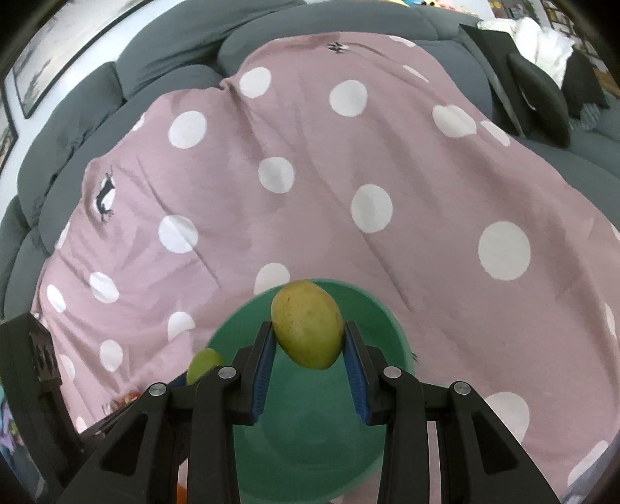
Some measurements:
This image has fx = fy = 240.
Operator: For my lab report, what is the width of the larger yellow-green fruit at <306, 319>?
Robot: approx. 4.1 centimeters
